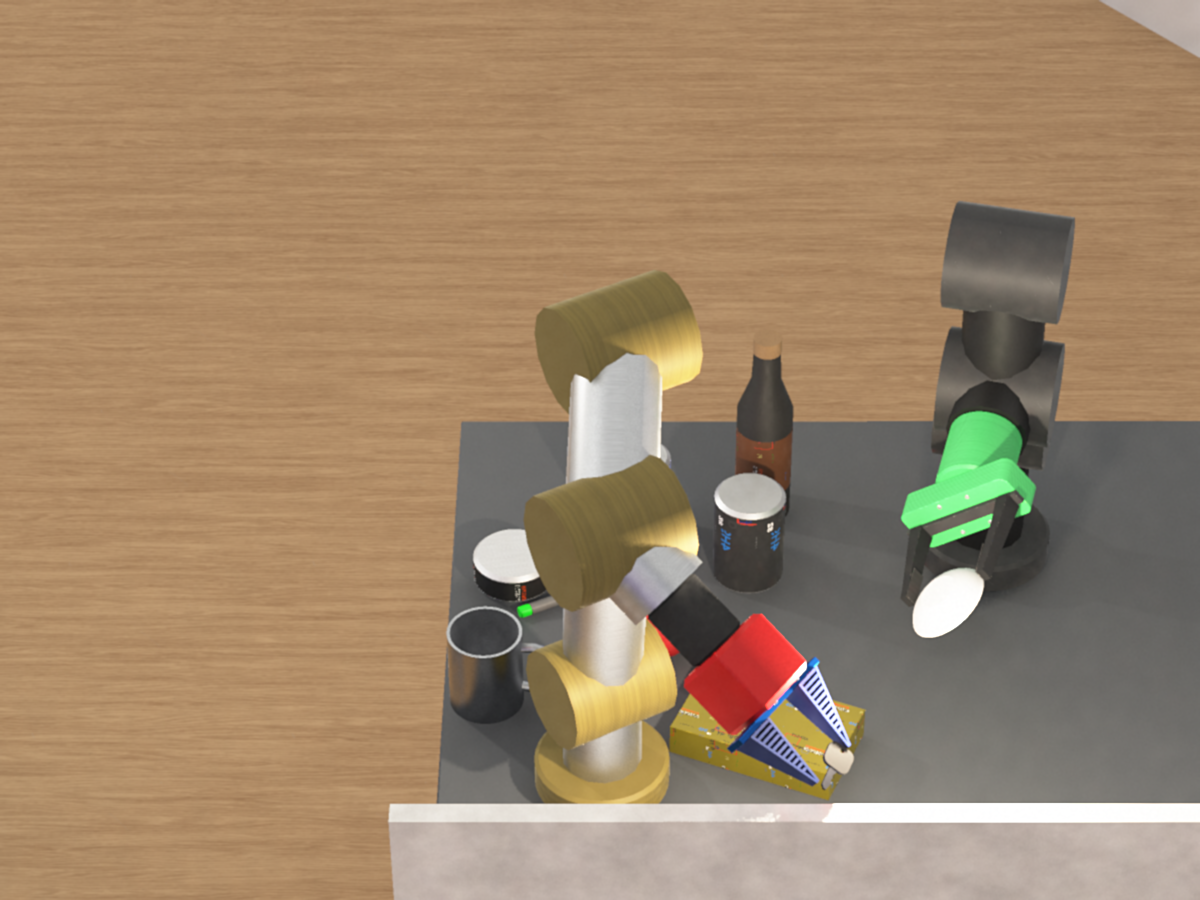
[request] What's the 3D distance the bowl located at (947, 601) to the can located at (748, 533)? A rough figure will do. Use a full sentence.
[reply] From the bowl located at (947, 601) to the can located at (748, 533) it is 0.3 m.
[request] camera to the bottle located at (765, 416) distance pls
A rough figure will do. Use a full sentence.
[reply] The camera sees the bottle located at (765, 416) at a depth of 3.2 m.
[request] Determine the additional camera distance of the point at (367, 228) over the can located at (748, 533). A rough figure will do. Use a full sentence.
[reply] Subtracting the depth of the can located at (748, 533) from that of the point at (367, 228) gives 2.2 m.
